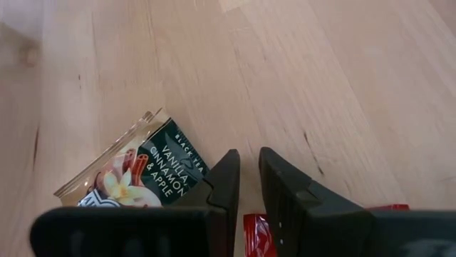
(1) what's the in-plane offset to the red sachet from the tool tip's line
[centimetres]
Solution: 0.1 to the right / 1.4 down
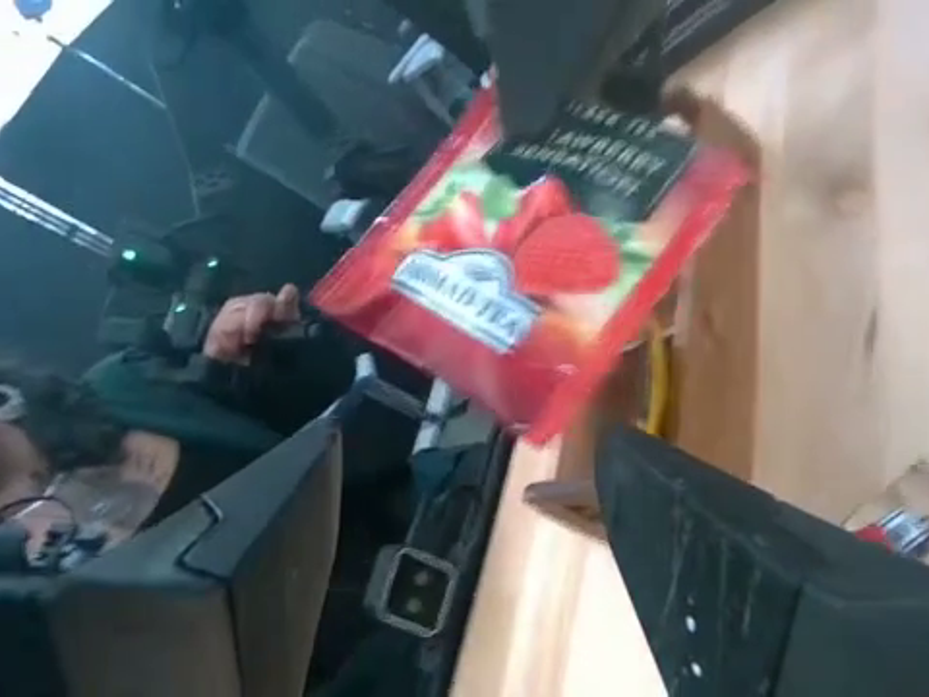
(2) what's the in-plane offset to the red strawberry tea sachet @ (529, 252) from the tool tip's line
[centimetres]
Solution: 1.4 to the right / 2.6 up
